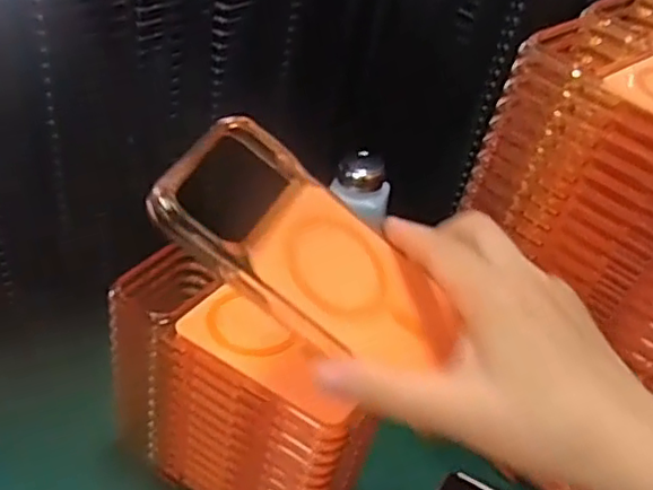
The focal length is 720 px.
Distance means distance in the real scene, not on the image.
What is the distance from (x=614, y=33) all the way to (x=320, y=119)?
352 millimetres

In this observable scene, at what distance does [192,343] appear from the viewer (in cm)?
38.9

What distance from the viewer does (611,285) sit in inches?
16.36

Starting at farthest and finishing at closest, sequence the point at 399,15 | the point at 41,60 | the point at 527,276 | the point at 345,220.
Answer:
1. the point at 399,15
2. the point at 41,60
3. the point at 345,220
4. the point at 527,276

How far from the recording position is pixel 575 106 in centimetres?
39.3

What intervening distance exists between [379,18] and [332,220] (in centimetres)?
39.1

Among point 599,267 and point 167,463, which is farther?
point 167,463

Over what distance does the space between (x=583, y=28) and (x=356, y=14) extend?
0.284 m

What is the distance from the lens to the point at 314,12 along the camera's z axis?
72.4 centimetres

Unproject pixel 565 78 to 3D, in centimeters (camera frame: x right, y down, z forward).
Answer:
(12.5, -8.6, 39.4)

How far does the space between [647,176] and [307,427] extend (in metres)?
0.214

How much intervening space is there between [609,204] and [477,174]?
84 millimetres

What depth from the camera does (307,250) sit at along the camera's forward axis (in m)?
0.321

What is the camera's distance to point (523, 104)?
1.364ft

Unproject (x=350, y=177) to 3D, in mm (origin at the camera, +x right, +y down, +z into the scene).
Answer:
(20, -56, 618)

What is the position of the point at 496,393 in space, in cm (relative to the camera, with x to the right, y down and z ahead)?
(6.5, 5.8, 27.8)

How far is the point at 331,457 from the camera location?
0.380m

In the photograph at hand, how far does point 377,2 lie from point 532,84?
301 millimetres

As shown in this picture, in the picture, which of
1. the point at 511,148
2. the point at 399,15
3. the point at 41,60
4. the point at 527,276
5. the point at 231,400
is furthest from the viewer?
the point at 399,15

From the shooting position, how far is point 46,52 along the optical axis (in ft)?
1.652

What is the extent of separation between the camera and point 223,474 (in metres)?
0.435

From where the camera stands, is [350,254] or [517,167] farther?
[517,167]

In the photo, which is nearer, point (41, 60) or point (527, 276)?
point (527, 276)
